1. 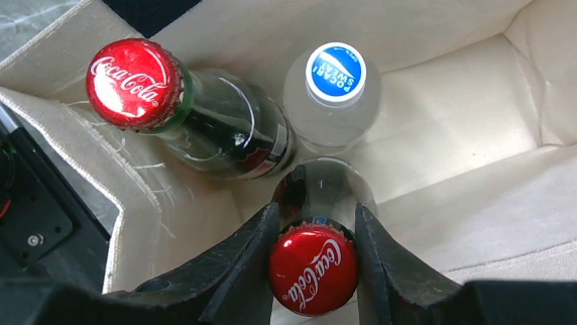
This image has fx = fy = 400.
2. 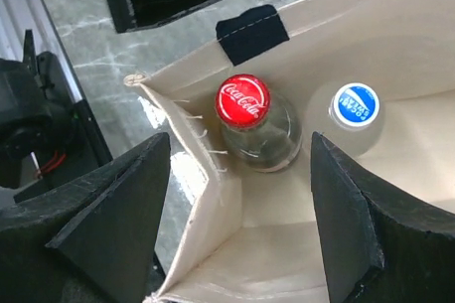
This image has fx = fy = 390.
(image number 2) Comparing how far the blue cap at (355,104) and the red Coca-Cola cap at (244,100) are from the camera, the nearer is the red Coca-Cola cap.
